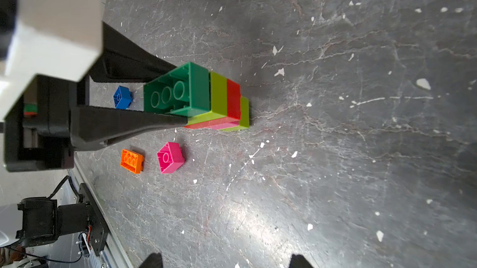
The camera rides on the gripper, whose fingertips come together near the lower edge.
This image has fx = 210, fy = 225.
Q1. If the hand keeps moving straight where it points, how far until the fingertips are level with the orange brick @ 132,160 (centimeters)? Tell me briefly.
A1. 26.6 cm from the fingertips.

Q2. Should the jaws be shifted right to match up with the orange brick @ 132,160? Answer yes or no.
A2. No.

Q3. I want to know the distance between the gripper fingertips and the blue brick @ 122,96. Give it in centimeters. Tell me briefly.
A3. Something like 40.0 cm.

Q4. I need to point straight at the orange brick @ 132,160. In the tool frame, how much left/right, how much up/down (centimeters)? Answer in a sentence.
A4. It's 17.9 cm to the left and 10.6 cm down.

